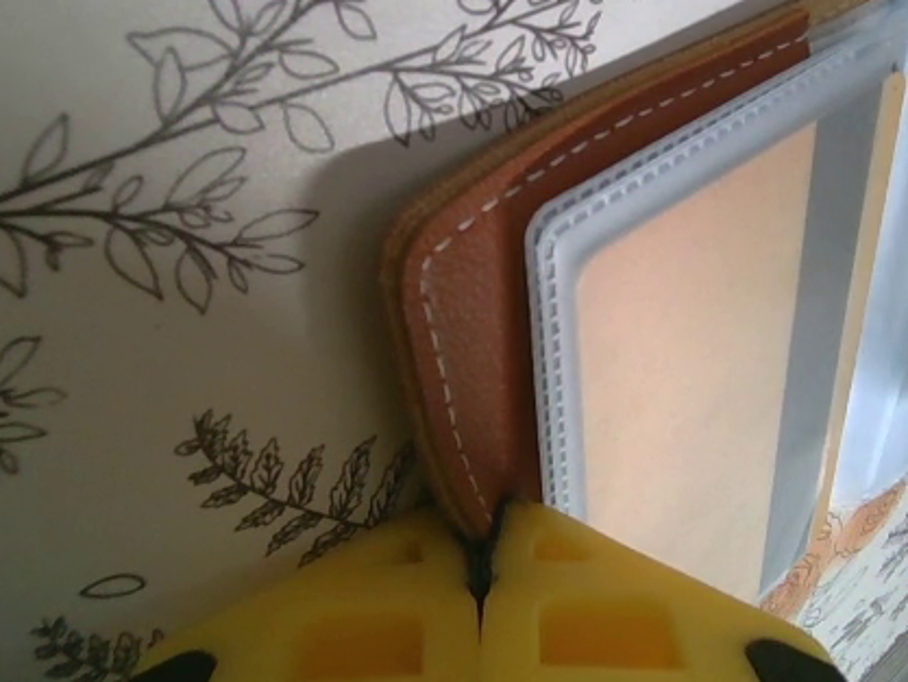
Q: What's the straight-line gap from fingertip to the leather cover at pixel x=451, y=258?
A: 1.7 inches
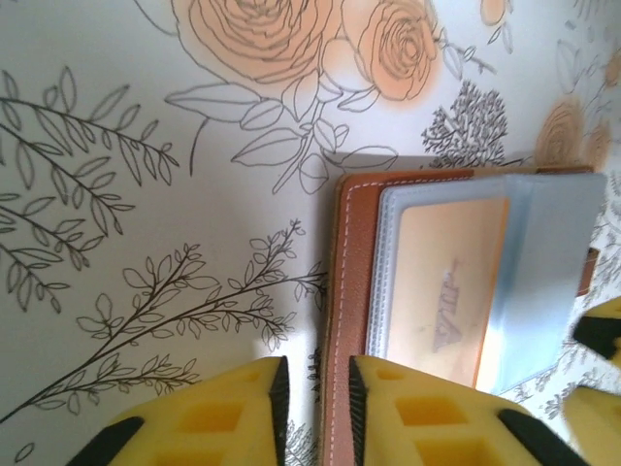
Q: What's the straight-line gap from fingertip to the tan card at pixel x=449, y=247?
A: 2.2 inches
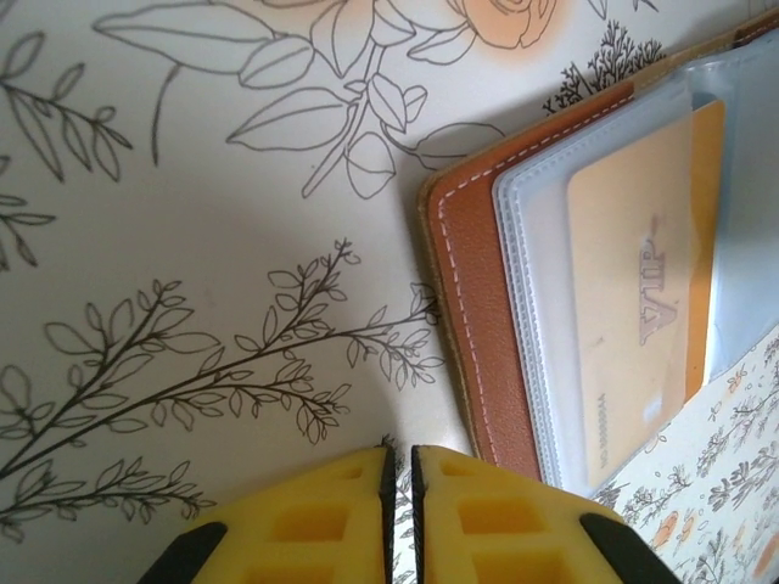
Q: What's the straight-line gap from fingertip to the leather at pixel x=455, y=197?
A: 2.1 inches
